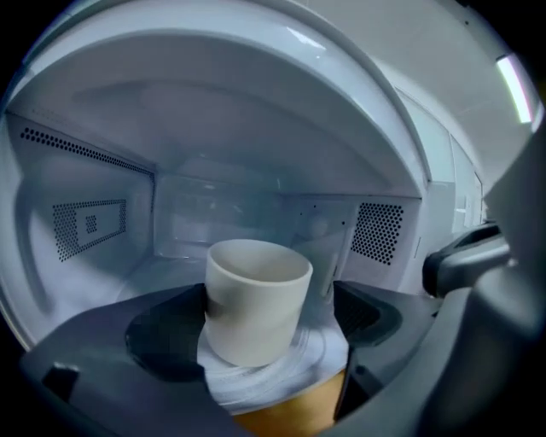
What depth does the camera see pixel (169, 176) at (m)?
0.216
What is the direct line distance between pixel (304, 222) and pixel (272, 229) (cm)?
11.4
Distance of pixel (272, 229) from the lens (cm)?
31.9
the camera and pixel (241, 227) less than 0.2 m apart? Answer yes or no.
No
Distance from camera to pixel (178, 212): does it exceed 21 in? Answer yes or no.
No
